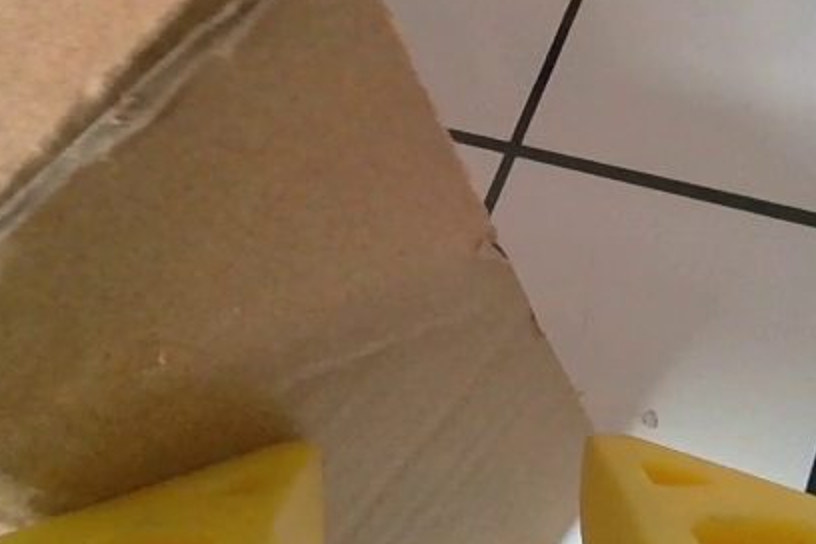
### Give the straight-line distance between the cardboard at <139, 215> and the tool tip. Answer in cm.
5.1cm.

